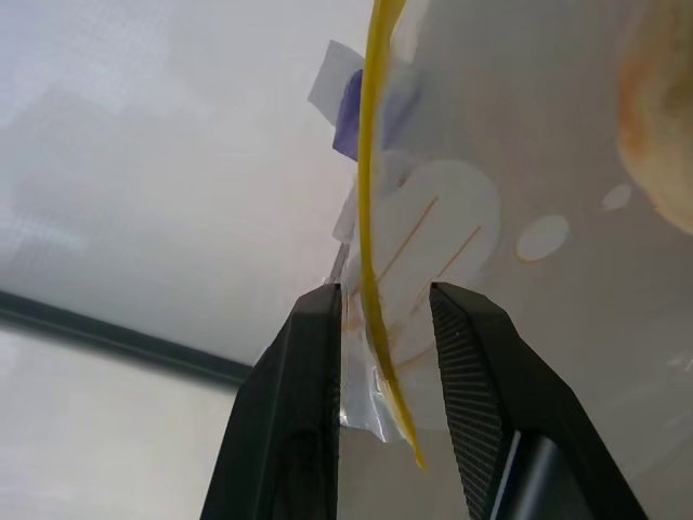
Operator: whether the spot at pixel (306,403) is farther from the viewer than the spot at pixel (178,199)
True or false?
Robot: false
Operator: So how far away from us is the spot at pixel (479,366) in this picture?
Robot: 6.8 cm
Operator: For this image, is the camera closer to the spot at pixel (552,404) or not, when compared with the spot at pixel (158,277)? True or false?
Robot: true
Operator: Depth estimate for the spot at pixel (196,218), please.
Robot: 76.8 cm
